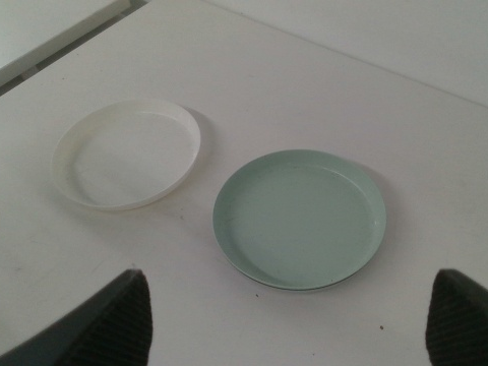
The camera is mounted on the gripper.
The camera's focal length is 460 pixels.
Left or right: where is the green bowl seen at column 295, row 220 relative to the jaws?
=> Right.
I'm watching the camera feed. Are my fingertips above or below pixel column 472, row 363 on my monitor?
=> Above.
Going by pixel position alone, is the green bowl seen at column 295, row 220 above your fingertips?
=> Yes.
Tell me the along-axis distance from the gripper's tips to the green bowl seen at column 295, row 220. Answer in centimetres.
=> 36.8 centimeters.
